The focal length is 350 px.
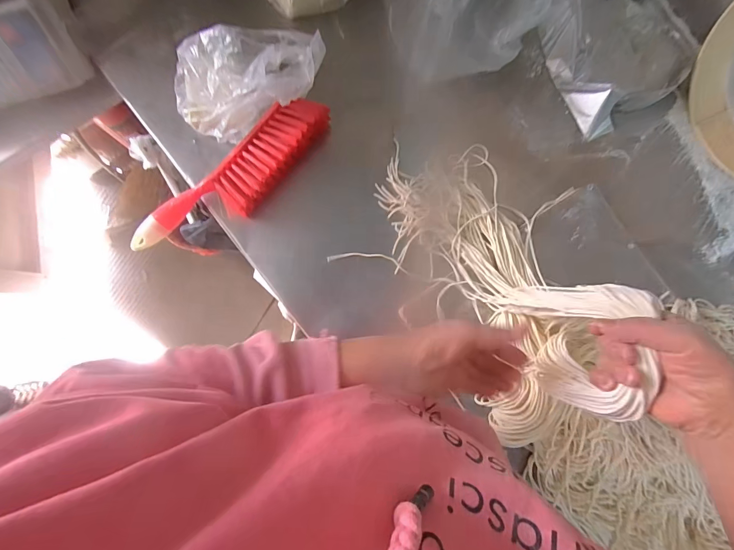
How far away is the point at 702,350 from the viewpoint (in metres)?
0.258

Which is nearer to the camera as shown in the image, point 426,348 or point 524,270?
point 426,348

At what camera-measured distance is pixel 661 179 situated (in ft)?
1.834

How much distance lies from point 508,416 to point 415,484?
0.329 m

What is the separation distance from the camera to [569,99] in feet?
1.778

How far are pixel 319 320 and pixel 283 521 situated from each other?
14.28 inches

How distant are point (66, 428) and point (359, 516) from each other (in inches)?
5.04

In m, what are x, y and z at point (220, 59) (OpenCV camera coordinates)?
(-0.178, -0.262, 0.427)

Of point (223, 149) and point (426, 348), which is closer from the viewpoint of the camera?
point (426, 348)

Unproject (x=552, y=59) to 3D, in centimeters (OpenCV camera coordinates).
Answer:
(29.0, -33.7, 55.0)

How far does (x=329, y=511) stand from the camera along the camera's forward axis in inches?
5.60

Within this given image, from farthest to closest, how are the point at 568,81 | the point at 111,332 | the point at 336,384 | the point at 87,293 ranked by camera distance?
1. the point at 111,332
2. the point at 87,293
3. the point at 568,81
4. the point at 336,384

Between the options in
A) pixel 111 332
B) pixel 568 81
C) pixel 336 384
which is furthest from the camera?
pixel 111 332

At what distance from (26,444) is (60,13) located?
1.907ft

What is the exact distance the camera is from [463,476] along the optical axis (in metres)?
0.195

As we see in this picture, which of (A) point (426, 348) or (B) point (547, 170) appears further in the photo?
(B) point (547, 170)

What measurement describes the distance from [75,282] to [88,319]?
28.7 cm

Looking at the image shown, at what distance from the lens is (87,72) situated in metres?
0.493

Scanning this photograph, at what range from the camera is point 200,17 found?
1.745 ft

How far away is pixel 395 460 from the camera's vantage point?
18.1cm

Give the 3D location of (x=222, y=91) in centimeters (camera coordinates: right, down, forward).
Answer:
(-18.3, -23.3, 44.5)

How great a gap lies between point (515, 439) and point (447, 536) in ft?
1.102

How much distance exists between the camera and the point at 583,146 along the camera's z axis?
1.781 ft
